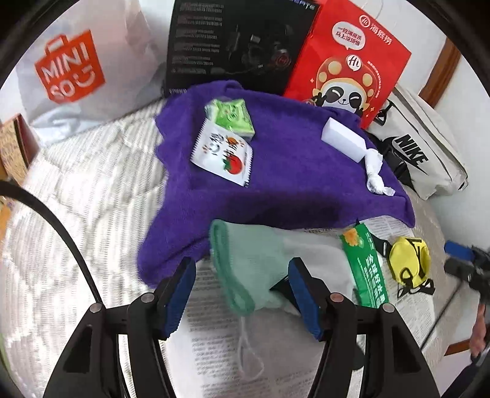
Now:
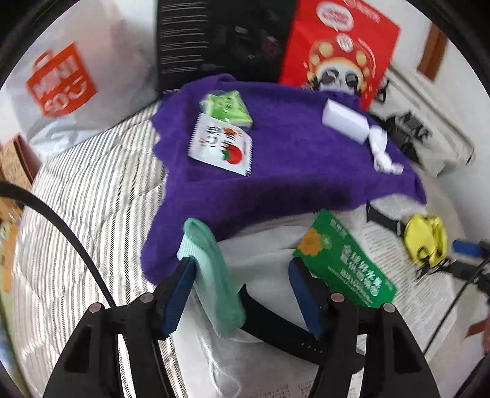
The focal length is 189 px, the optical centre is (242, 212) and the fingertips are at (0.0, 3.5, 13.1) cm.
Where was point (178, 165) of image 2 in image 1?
[180, 169]
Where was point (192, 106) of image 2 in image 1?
[198, 110]
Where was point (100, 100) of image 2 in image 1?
[107, 92]
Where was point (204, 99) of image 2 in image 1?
[210, 105]
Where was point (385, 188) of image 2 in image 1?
[376, 209]
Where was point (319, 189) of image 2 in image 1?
[313, 205]
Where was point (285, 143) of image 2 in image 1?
[285, 157]
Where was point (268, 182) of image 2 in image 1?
[264, 195]
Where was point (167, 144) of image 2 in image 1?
[170, 146]
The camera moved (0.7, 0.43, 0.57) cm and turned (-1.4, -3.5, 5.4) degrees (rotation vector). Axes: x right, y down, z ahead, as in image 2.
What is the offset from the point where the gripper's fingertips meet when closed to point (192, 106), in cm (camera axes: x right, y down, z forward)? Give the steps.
Match in image 1: (198, 110)
Lens distortion: too large to triangulate
Depth ≈ 20.6 cm
Right of the camera ≈ -6.3 cm
Down from the camera ≈ -13.5 cm
From the fingertips = (right, down, depth) - fingertips = (-6.3, -13.5, 20.6) - (0.0, 3.5, 13.1) = (-6.3, -17.0, 7.5) cm
Between the fingers? no
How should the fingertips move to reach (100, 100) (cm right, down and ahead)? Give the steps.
Match in image 1: (107, 92)
Lens distortion: large, but it has little effect on this depth
Corrected for the turn = (107, 92) rotated by (1.4, 3.5, -5.4) degrees = (112, 103)
Shift in x = 112 - 100 = 12 px
Pixels from centre = 112 - 242 = -130 px
Depth = (focal length · move right - pixels from centre · move ahead) / shift = (189 · 0.7 - (-130) · 0.57) / 12 = (132.3 - (-74.1)) / 12 = 206.4 / 12 = 17.2 cm
Right of the camera ≈ -19.9 cm
Down from the camera ≈ -15.7 cm
From the fingertips = (right, down, depth) - fingertips = (-19.9, -15.7, 17.2) - (0.0, 3.5, 13.1) = (-19.9, -19.2, 4.1) cm
Between the fingers? no
